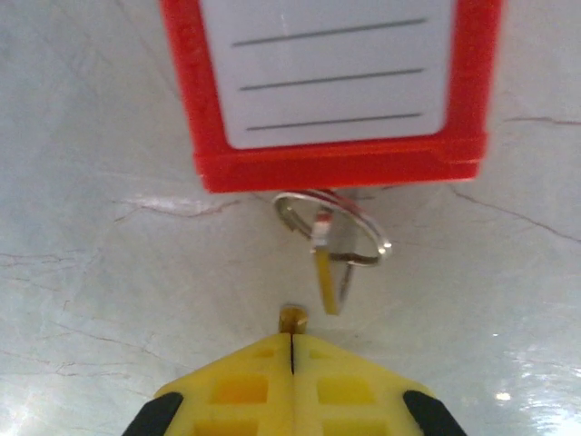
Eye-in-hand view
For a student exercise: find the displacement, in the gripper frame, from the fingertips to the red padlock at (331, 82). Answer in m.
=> Right 0.004 m; up 0.068 m; back 0.023 m
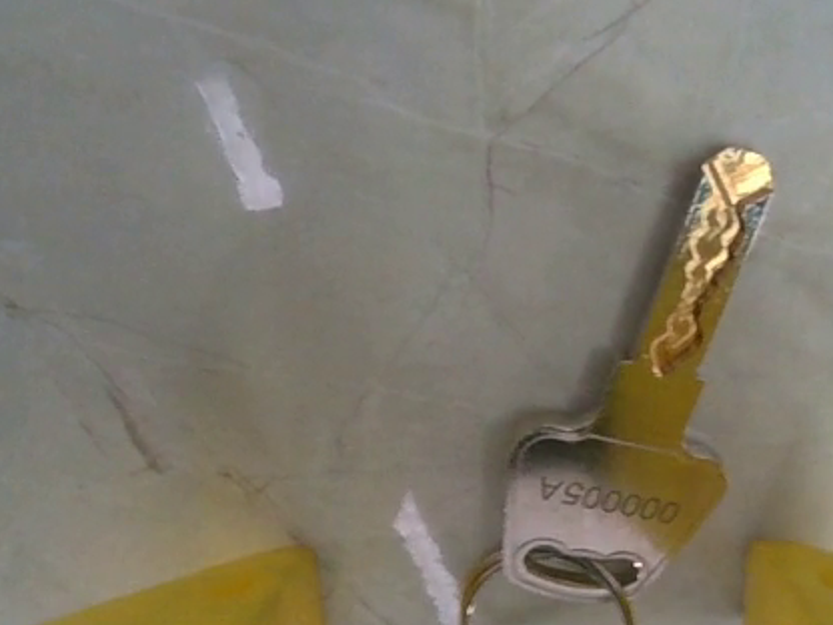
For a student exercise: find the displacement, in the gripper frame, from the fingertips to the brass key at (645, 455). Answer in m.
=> Right 0.011 m; up 0.020 m; back 0.002 m
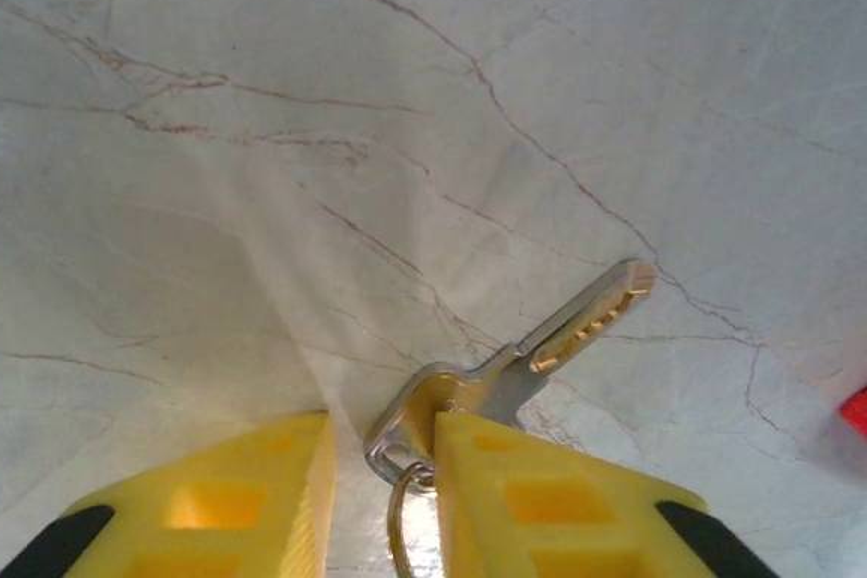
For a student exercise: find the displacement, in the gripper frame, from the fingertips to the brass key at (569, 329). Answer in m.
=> Right 0.028 m; up 0.018 m; forward 0.005 m
